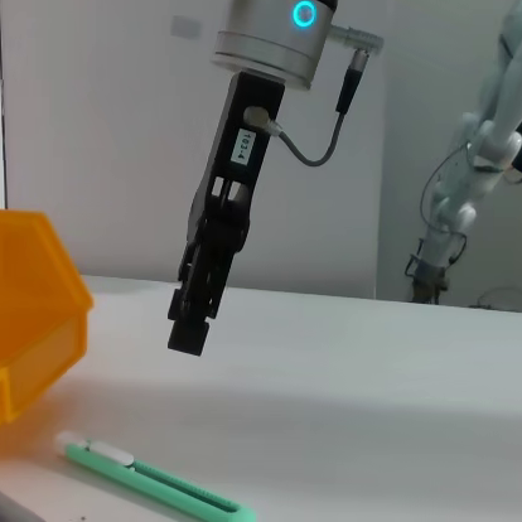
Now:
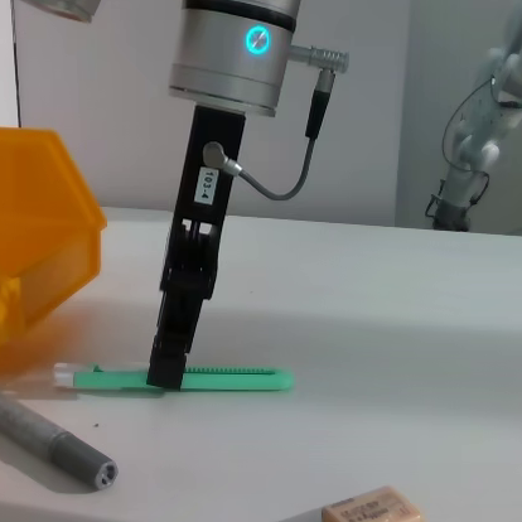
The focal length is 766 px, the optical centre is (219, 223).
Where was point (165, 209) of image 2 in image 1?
[150, 279]
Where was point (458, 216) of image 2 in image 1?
[437, 275]
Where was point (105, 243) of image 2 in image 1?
[91, 322]
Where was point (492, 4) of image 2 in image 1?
[466, 71]
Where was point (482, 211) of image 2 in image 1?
[460, 270]
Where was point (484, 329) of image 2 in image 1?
[464, 412]
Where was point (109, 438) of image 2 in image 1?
out of view
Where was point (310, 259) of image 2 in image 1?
[293, 334]
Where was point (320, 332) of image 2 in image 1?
[304, 414]
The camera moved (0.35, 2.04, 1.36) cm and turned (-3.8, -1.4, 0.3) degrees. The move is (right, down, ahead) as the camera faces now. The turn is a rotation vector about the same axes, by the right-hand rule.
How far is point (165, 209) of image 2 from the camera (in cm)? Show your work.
Match in image 1: (150, 279)
Lens distortion: small
With the camera's turn undone = (150, 279) rotated by (3.8, 1.4, -0.3) degrees = (169, 228)
Parallax in y = 228 - 209 = 19 px
Pixels from centre = 228 - 223 = 5 px
Depth = (focal length * move down - pixels from centre * move ahead) / parallax = (766 * 2.04 - 5 * 1.36) / 19 = (1562.64 - 6.8) / 19 = 1555.84 / 19 = 81.9 cm
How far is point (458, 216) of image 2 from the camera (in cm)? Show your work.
Match in image 1: (437, 275)
Lens distortion: small
With the camera's turn undone = (437, 275) rotated by (3.8, 1.4, -0.3) degrees = (457, 223)
Parallax in y = 223 - 216 = 7 px, too small to triangulate
Depth by eye ≈ 197.5 cm
